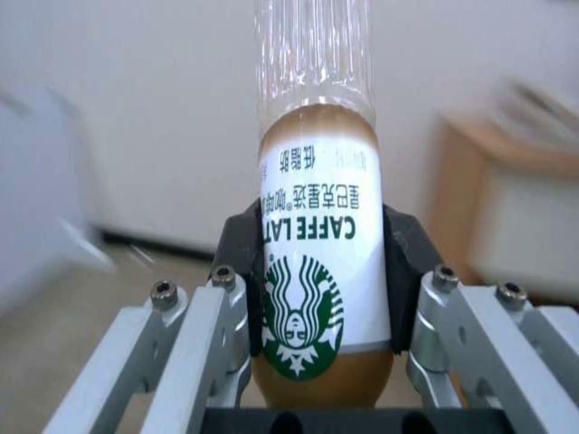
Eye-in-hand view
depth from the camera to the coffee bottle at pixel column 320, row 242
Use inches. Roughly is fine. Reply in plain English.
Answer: Seen from the camera, the coffee bottle at pixel column 320, row 242 lies at a depth of 4 in.
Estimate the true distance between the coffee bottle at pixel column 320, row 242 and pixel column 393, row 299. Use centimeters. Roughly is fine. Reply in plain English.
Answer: The coffee bottle at pixel column 320, row 242 and pixel column 393, row 299 are 3 cm apart.
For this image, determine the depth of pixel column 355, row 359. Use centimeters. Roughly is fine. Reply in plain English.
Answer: Along the camera's viewing axis, pixel column 355, row 359 is 10 cm out.
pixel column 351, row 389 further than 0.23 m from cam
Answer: No.
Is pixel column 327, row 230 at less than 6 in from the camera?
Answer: Yes.
